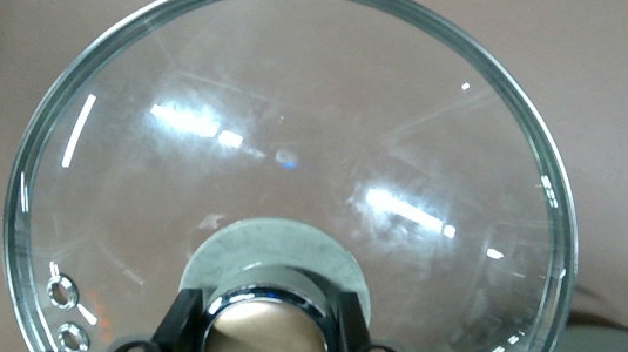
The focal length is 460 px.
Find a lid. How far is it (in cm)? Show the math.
Pixel: (315, 101)
Opposite edges: (16, 159), (568, 192)
Apparent size = sqrt((568 - 16)^2 + (192 - 159)^2) = 553 px
True size ≈ 22.3 cm
Depth = focal length * true size / apparent size = 460 * 22.3 / 553 = 18.5 cm
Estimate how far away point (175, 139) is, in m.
0.189
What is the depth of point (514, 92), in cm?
17.3
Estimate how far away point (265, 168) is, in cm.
19.7
